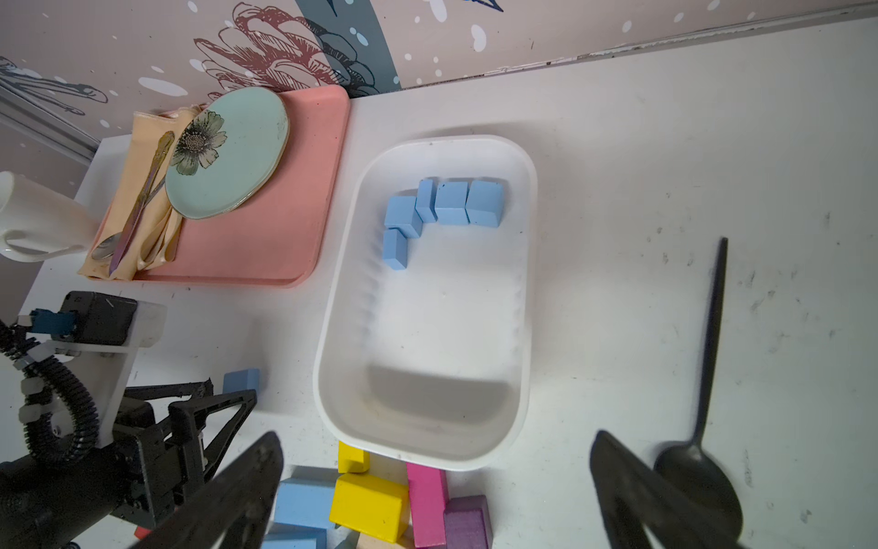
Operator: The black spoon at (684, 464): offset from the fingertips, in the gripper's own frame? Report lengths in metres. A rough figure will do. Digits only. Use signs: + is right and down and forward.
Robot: (0.17, 0.12, 0.07)
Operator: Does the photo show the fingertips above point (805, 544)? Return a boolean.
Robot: True
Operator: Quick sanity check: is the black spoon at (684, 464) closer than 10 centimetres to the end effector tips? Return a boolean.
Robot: False
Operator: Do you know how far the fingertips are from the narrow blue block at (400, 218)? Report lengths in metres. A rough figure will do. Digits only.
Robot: 0.23
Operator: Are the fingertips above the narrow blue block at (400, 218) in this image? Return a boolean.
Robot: False
